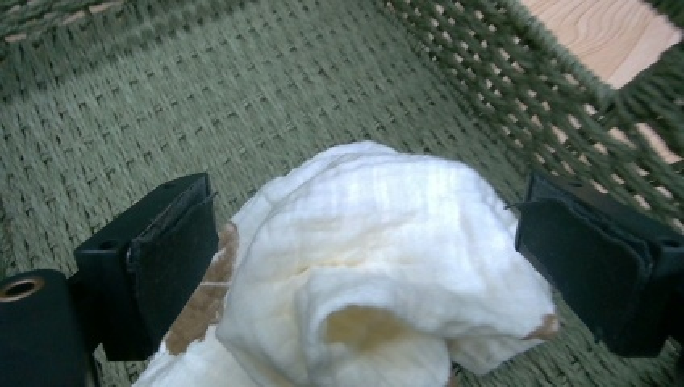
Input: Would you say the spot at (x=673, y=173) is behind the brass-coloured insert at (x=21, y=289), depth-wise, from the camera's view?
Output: yes
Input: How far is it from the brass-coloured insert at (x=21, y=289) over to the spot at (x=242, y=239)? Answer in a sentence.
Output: Between the brass-coloured insert at (x=21, y=289) and the spot at (x=242, y=239), the distance is 10.5 cm.
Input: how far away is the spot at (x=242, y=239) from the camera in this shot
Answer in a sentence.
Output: Seen from the camera, the spot at (x=242, y=239) lies at a depth of 16.4 cm.
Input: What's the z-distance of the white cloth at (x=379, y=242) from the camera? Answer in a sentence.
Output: From the lens, the white cloth at (x=379, y=242) is about 13.0 cm away.
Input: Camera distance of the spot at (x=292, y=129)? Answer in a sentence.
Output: Looking through the camera, the spot at (x=292, y=129) is about 20.0 cm away.
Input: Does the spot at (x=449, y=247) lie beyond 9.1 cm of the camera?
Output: yes
